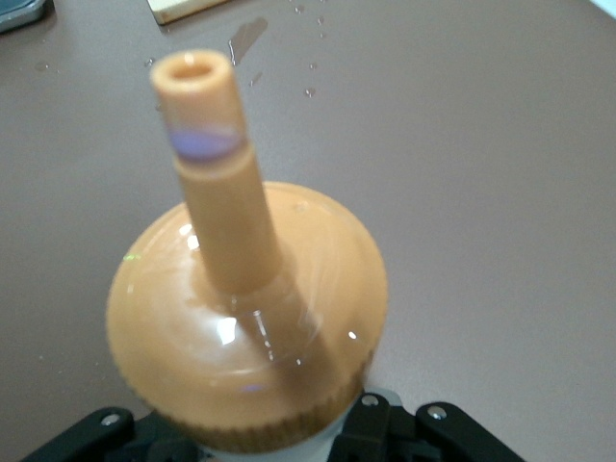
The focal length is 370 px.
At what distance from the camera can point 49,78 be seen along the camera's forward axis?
0.362 meters

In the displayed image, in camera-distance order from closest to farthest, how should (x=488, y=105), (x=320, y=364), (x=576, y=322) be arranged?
(x=320, y=364) → (x=576, y=322) → (x=488, y=105)

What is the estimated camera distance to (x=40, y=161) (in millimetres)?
317

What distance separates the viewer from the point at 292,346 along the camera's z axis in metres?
0.100

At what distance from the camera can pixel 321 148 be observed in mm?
293

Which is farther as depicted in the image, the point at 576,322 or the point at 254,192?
the point at 576,322

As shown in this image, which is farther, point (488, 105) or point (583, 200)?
point (488, 105)

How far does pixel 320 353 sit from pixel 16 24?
1.646 ft

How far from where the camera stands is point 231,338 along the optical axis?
3.95 inches

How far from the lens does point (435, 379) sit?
214 mm

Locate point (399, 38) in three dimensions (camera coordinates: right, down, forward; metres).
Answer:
(0.082, -0.178, 0.339)

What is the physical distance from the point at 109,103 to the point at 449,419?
367 mm

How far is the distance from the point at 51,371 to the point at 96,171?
0.156 metres

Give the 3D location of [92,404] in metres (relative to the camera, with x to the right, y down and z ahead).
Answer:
(-0.134, 0.106, 0.227)

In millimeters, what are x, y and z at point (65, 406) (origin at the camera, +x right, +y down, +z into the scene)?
(-151, 108, 228)

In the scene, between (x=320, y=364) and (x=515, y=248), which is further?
(x=515, y=248)

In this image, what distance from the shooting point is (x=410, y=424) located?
0.345ft

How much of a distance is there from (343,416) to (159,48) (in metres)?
0.385

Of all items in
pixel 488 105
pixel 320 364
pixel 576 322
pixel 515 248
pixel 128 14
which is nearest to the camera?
pixel 320 364

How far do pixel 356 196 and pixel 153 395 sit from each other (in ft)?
0.665

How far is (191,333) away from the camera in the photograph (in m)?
0.101

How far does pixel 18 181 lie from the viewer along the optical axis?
31.0cm

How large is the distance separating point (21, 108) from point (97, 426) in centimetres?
37.1
